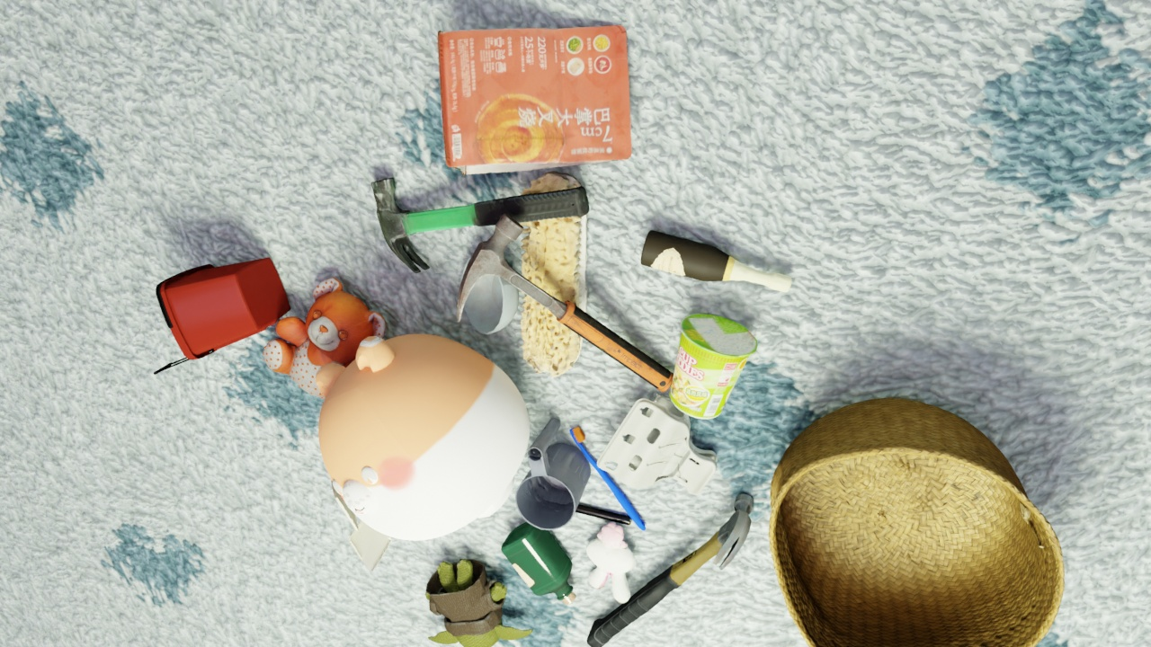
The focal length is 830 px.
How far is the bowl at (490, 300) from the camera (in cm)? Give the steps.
Edge pixels: (491, 273), (491, 334)
Actual size ≈ 8.0 cm
Size in pixels = 334 - 273 = 61 px
Depth = focal length × actual size / size in pixels = 830 × 8.0 / 61 = 108.9 cm
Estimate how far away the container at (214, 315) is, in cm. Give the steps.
Edge pixels: (154, 372), (271, 260)
Actual size ≈ 23.1 cm
Size in pixels = √((271 - 154)² + (372 - 260)²) = 162 px
Depth = focal length × actual size / size in pixels = 830 × 23.1 / 162 = 118.4 cm
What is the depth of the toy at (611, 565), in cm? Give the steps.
Edge pixels: (612, 522), (618, 602)
Actual size ≈ 11.7 cm
Size in pixels = √((618 - 612)² + (602 - 522)²) = 80 px
Depth = focal length × actual size / size in pixels = 830 × 11.7 / 80 = 121.4 cm
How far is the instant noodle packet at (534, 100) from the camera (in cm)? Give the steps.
Edge pixels: (441, 98), (630, 100)
Actual size ≈ 22.7 cm
Size in pixels = √((630 - 441)² + (100 - 98)²) = 189 px
Depth = focal length × actual size / size in pixels = 830 × 22.7 / 189 = 99.7 cm
